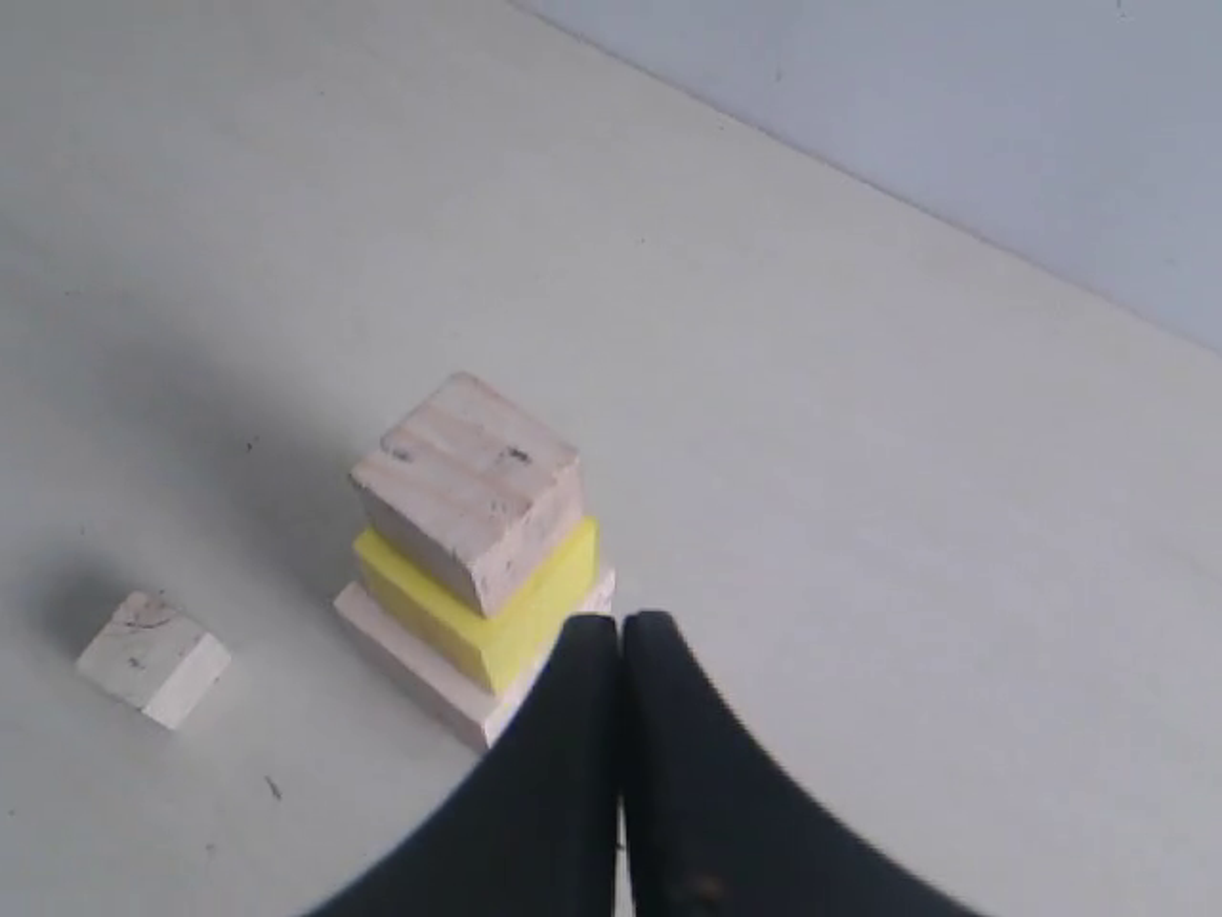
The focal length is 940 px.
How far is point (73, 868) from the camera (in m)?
0.402
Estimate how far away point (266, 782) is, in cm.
42.2
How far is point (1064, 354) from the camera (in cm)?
55.2
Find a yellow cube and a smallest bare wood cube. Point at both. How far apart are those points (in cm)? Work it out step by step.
Yellow cube: pixel (489, 650), depth ≈ 32.1 cm
Smallest bare wood cube: pixel (155, 660), depth ≈ 41.0 cm
Difference in the image plane ≈ 15.7 cm
Depth difference = 41.0 - 32.1 = 8.9 cm
Total distance = √(difference in the image plane² + depth difference²) = √(15.7² + 8.9²) = 18.0 cm
